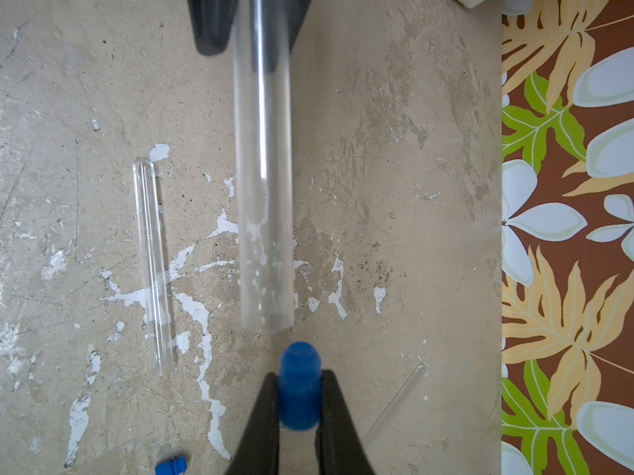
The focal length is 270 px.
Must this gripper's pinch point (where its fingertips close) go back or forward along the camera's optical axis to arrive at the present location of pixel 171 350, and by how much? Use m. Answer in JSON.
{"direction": "forward", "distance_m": 0.104}

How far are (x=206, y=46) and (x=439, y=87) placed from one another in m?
0.446

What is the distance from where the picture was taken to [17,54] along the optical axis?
153 mm

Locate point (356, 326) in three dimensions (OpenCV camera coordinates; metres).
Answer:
(0.044, 0.096, 0.313)

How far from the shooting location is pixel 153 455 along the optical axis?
0.192 m

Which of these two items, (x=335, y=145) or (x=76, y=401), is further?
(x=335, y=145)

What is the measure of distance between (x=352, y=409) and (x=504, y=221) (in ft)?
1.533

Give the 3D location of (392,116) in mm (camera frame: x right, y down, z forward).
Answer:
(96, -147, 358)

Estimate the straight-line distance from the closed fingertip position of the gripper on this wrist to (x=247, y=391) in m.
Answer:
0.170

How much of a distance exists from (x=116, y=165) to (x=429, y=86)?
0.415 meters

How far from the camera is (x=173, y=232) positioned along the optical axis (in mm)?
203

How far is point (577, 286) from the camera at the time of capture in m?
0.473

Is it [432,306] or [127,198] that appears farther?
[432,306]

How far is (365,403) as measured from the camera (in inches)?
12.45

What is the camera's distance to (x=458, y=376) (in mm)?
430

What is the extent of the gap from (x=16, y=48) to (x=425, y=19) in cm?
46.9

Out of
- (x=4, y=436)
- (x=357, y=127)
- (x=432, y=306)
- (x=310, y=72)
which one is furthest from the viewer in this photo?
(x=432, y=306)

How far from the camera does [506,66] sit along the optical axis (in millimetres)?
583

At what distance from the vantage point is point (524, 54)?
560 mm

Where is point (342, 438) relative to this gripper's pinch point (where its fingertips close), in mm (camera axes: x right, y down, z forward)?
(13, -4, -29)

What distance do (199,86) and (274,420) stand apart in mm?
238

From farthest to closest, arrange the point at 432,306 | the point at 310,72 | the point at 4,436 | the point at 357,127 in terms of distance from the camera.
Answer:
the point at 432,306
the point at 357,127
the point at 310,72
the point at 4,436

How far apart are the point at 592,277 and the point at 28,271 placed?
689 mm

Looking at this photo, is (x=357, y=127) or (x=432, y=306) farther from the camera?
(x=432, y=306)

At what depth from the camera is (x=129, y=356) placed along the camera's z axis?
184 mm

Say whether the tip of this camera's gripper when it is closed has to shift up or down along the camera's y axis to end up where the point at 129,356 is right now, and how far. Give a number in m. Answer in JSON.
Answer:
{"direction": "down", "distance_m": 0.031}

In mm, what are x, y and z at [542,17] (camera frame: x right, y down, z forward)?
(423, -390, 542)
